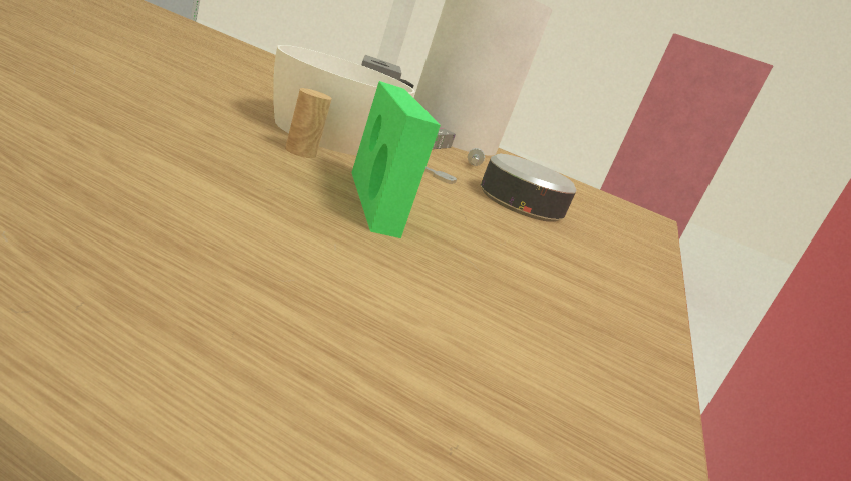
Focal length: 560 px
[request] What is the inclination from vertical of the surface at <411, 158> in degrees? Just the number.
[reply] 0
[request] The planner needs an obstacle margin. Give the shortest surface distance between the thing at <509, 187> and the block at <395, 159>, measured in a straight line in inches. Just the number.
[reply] 4.5
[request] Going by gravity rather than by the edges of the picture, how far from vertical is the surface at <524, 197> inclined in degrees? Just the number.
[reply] 0
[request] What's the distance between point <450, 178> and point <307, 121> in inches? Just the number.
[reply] 5.8
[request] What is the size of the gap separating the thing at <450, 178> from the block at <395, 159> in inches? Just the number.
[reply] 3.2
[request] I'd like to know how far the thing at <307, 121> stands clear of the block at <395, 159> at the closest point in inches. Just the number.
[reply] 1.3
